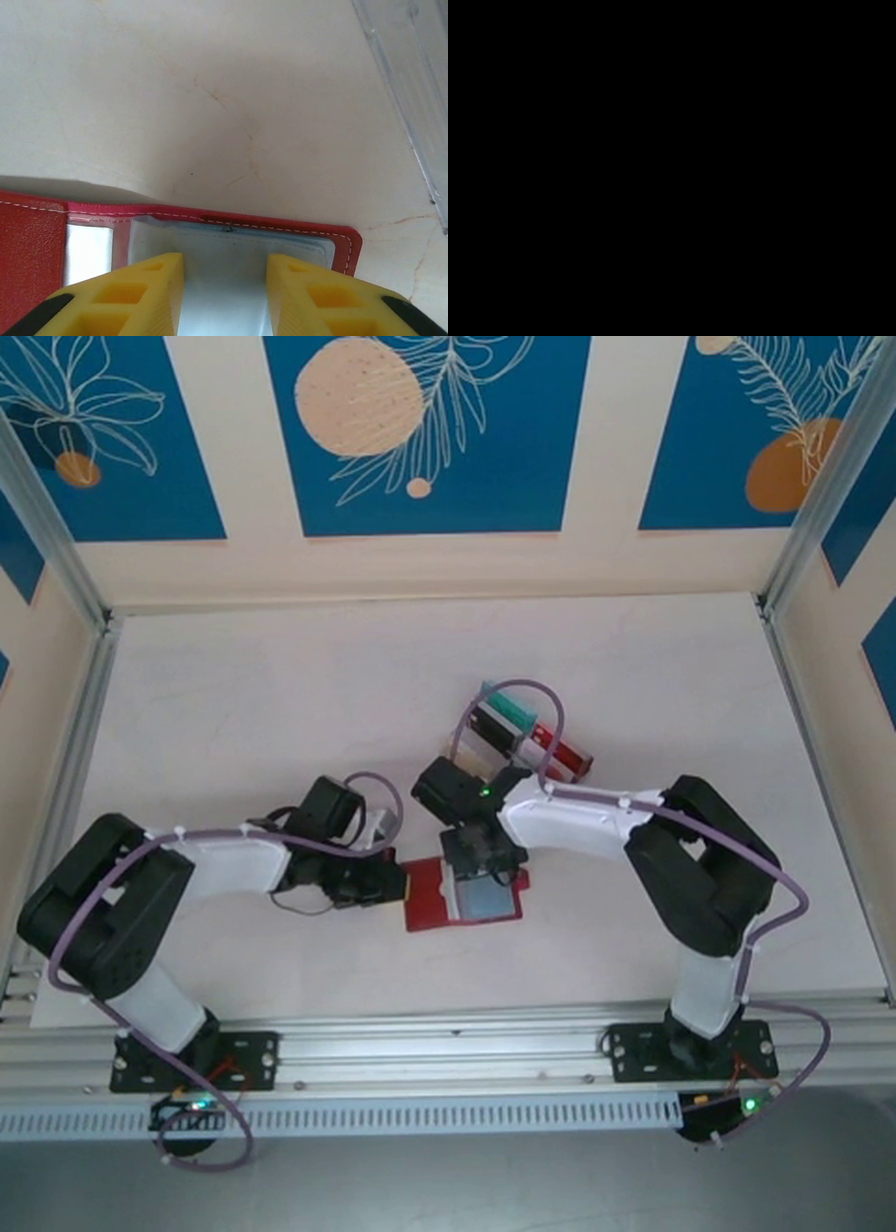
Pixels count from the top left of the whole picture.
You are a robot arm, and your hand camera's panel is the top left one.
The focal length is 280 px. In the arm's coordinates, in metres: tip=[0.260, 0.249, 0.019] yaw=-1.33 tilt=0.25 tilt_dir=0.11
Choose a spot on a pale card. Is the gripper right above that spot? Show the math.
Pale card: pixel (231, 234)
Where the gripper would land: (226, 266)
Gap right in the picture: about 0.002 m
Gap up in the picture: about 0.011 m
Picture right, in the arm's axes = (cos(yaw), sin(yaw)) = (cos(-1.33), sin(-1.33)) = (0.238, -0.971)
Picture up, in the arm's axes = (-sin(yaw), cos(yaw)) = (0.971, 0.238)
Move = gap right * picture right + gap up * picture up = 0.002 * (0.238, -0.971) + 0.011 * (0.971, 0.238) = (0.011, 0.001) m
Target = tip + move = (0.260, 0.249) + (0.011, 0.001) = (0.271, 0.250) m
Distance to move = sqrt(0.011^2 + 0.001^2) = 0.011 m
Lined up (within 0.02 m)? 0.011 < 0.02, so yes
